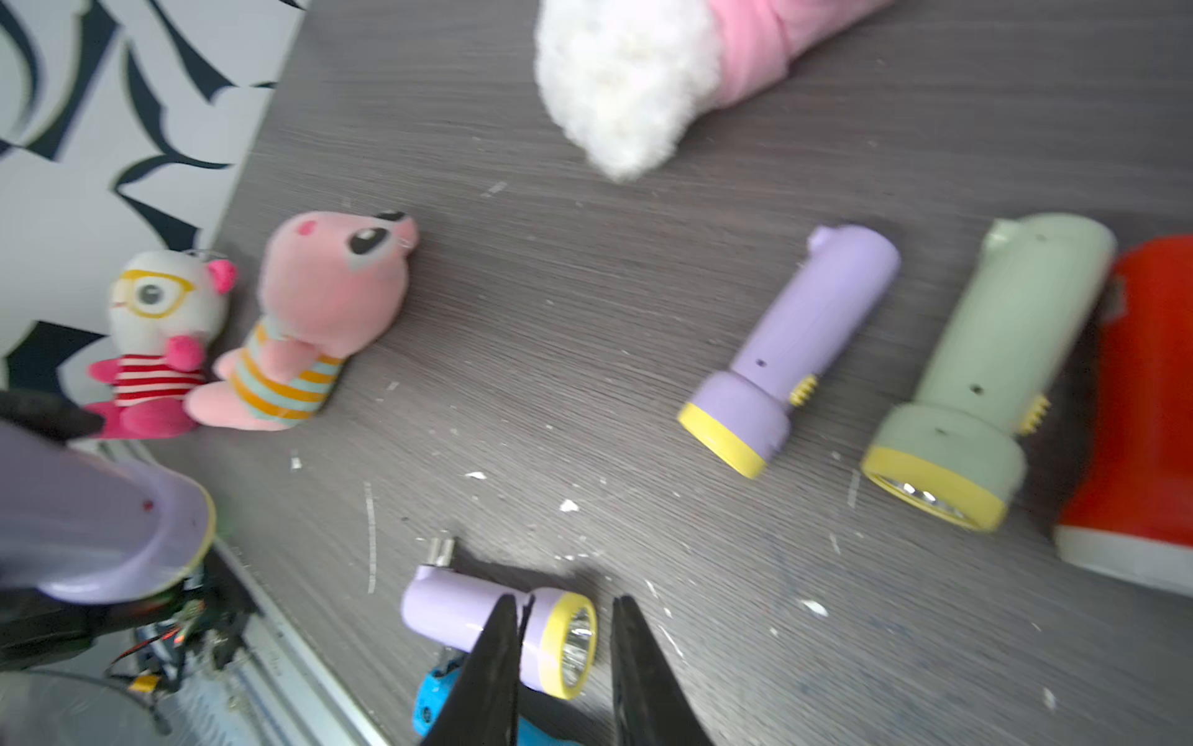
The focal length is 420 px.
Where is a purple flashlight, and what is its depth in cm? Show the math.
Position in the image: (735, 413)
Edge pixels: (713, 452), (875, 232)
Apparent size = sqrt((875 - 713)**2 + (452 - 232)**2) = 273 px
True size ~ 11.9 cm
Distance from the camera = focal length * true size / apparent size = 420 * 11.9 / 273 = 18.3 cm
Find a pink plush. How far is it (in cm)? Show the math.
Position in the image: (333, 270)
Edge pixels: (252, 429), (365, 216)
Apparent size = sqrt((365 - 252)**2 + (429 - 216)**2) = 241 px
True size ~ 18.5 cm
Distance from the camera = focal length * true size / apparent size = 420 * 18.5 / 241 = 32.2 cm
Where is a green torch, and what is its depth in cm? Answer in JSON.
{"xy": [946, 459], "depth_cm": 15.6}
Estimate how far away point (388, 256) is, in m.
0.296
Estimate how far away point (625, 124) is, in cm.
21.3
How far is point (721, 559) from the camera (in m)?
0.222
